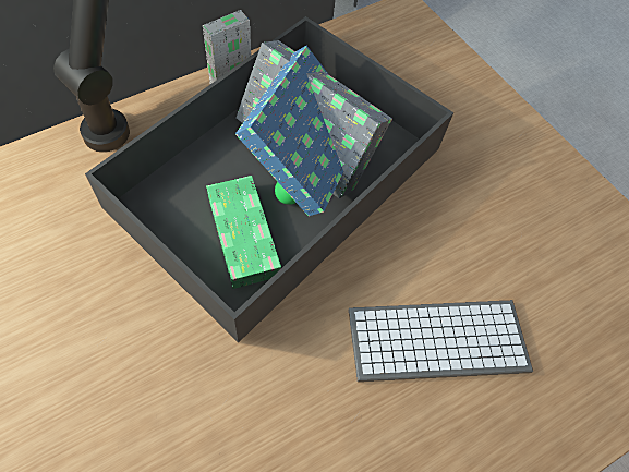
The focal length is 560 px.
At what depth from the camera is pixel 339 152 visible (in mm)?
1077

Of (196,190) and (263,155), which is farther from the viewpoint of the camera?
(196,190)

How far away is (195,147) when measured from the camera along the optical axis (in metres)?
1.184

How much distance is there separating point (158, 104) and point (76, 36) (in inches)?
11.85

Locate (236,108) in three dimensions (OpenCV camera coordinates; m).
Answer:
(-0.177, -0.287, 1.237)

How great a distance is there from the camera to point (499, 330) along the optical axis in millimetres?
1020

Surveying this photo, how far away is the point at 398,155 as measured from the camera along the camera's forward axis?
1.208 metres

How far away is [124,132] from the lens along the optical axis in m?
1.161

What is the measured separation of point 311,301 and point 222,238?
20.2cm

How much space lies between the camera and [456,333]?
1012 mm

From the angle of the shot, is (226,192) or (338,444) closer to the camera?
(338,444)

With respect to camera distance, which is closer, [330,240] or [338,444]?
[338,444]

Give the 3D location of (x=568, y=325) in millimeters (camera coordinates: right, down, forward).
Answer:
(456, 160, 1053)

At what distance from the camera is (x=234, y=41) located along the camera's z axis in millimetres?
1161

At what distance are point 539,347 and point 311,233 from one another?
45.5 cm

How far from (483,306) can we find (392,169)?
0.297 metres

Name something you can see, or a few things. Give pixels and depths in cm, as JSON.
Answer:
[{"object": "box", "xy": [227, 44], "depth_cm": 115.3}, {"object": "keyboard", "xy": [437, 340], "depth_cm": 100.3}]

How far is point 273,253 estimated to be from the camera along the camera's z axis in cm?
103.0
